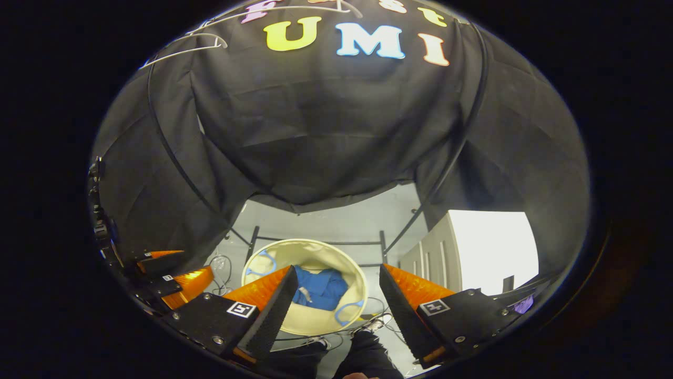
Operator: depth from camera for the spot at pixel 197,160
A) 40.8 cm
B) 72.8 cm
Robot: B)
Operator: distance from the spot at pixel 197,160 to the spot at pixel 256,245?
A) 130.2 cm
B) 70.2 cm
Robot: B)
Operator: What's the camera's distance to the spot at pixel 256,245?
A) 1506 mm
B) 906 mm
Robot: B)
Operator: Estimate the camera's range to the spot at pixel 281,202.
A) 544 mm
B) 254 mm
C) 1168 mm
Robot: C)
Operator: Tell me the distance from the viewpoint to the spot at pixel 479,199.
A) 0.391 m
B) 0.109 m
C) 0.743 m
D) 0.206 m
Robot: C)
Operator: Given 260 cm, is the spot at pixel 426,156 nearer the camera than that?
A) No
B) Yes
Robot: B)
